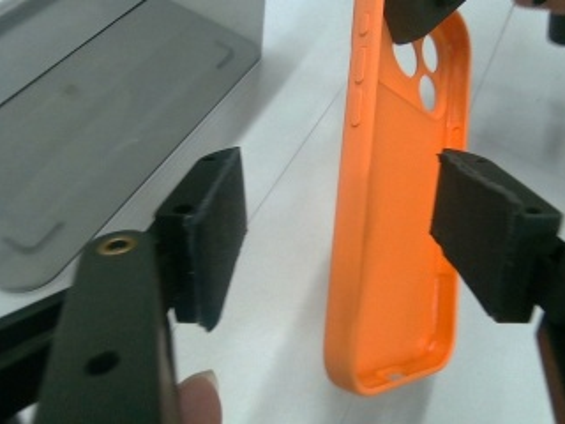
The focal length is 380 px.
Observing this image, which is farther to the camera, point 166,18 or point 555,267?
point 166,18

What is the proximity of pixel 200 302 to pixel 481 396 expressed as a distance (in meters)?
0.174

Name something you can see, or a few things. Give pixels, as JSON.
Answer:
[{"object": "case", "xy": [399, 204]}]

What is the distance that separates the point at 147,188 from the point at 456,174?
0.177 meters

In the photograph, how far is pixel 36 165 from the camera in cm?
22.5

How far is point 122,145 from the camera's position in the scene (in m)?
0.235

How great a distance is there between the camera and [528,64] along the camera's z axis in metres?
0.310

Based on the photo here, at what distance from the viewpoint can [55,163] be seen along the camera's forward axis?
0.742 ft

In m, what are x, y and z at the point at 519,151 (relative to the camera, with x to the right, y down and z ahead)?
(0.174, -0.045, 0.265)

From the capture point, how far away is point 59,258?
199 mm

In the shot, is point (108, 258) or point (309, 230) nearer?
point (108, 258)

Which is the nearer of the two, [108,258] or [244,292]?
[108,258]

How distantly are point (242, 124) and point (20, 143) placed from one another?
0.128 metres

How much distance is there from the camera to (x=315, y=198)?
23.2 centimetres

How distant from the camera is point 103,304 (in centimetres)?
6.3

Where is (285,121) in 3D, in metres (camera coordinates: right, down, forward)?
(0.002, -0.061, 0.257)

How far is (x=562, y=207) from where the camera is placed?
245 mm

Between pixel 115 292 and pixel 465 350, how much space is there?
191mm
